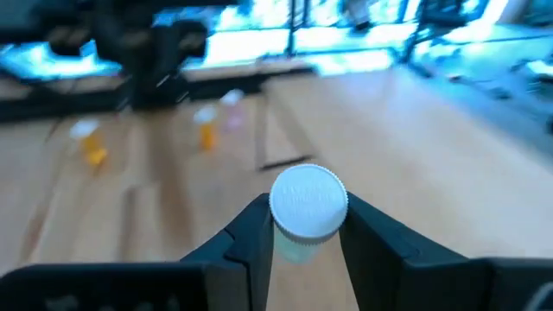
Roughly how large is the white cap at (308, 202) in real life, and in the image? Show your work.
Actual size ≈ 2.5 cm
Opposite edges: (275, 182), (341, 223)
Size in the image = √((341 − 275)² + (223 − 182)²) = 78 px
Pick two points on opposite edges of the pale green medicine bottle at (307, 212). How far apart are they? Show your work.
Actual size ≈ 2.4 cm
Opposite edges: (272, 217), (346, 208)
Size in the image = √((346 − 272)² + (217 − 208)²) = 75 px
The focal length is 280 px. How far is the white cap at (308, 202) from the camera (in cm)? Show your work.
Distance from the camera = focal length × actual size / size in the image = 280 × 2.5 / 78 = 9.0 cm
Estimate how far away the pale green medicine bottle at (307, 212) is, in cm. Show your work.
Distance from the camera = focal length × actual size / size in the image = 280 × 2.4 / 75 = 9.0 cm
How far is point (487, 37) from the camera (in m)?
3.684
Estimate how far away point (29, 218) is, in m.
0.344
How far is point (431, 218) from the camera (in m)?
0.193
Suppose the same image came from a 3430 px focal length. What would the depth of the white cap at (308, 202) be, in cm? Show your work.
Distance from the camera = focal length × actual size / size in the image = 3430 × 2.5 / 78 = 109.9 cm
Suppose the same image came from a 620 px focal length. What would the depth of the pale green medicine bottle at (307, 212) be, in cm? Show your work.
Distance from the camera = focal length × actual size / size in the image = 620 × 2.4 / 75 = 19.8 cm
